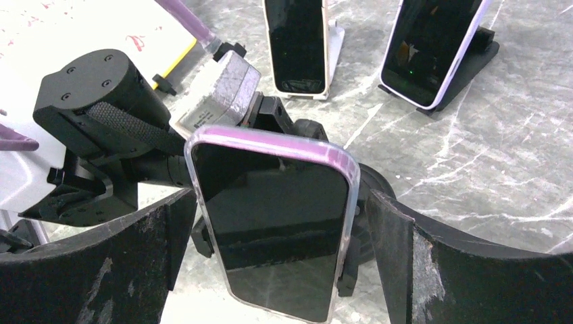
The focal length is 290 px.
Q: Sideways, where's the black phone stand at (482, 50) compared to the fingertips?
A: right: 0.23m
B: left: 0.23m
A: A
Q: Operator question: is the small white stand at (337, 30) to the gripper's left in this view?
A: Yes
B: No
A: B
Q: Would the gripper still be short of the black phone stand at (482, 50) after advancing 0.5m in the direction it points?
A: No
B: Yes
A: A
Q: The small white stand at (337, 30): how far in front of the fingers, along the direction the hand points?
A: 0.10m
B: 0.18m
C: 0.34m
D: 0.64m
A: C
